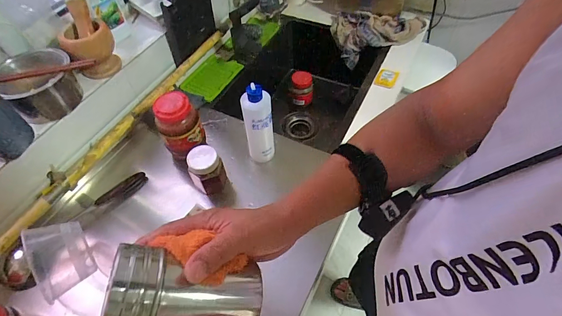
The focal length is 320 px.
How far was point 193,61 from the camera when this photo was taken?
0.918 metres

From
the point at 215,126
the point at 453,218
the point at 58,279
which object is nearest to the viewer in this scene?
the point at 453,218

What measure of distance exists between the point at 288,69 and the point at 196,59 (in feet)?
1.185

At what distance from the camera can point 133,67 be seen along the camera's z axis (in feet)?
2.852

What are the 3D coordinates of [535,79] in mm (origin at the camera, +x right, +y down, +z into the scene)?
(184, -57, 232)

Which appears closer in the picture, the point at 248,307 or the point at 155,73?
the point at 248,307

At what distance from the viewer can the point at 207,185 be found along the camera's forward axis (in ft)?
2.310

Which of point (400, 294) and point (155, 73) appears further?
point (155, 73)

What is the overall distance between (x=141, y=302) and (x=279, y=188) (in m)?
0.521

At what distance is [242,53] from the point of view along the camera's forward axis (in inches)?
39.49

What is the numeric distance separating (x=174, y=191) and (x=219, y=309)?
0.829 m

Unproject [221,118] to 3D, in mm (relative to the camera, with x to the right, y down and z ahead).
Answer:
(-164, -110, 891)

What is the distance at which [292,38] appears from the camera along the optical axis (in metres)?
1.110

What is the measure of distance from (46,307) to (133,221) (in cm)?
40.7

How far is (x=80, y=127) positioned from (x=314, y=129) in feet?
2.409

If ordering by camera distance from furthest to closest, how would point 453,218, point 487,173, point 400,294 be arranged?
1. point 400,294
2. point 453,218
3. point 487,173

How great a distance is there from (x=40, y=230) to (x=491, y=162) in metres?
0.691

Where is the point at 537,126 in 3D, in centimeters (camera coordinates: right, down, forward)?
(18.0, -2.2, 22.5)

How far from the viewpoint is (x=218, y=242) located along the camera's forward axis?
28.5 centimetres

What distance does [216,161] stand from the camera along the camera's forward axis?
674mm

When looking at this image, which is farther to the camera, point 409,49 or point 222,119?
point 409,49

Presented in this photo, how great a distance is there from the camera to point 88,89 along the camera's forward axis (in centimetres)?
74.4

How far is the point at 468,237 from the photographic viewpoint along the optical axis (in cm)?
27.2
